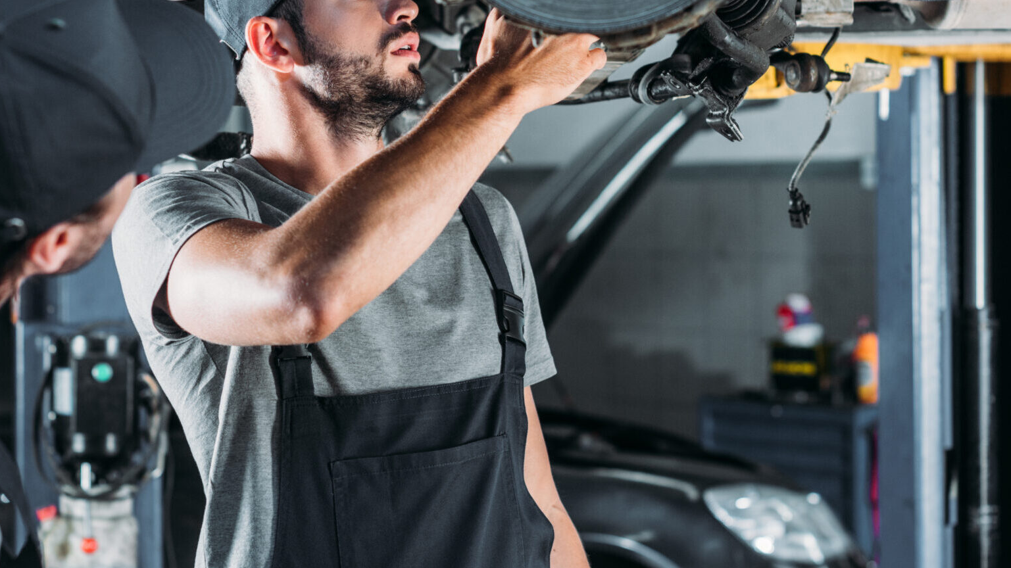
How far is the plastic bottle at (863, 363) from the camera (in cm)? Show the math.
Endpoints: (865, 331), (865, 404)
Real size: about 30.4 cm
Size in pixels = 404 - 331 = 73 px
Focal length: about 1160 px
Distance = focal length * real size / size in pixels = 1160 * 30.4 / 73 = 483.1 cm
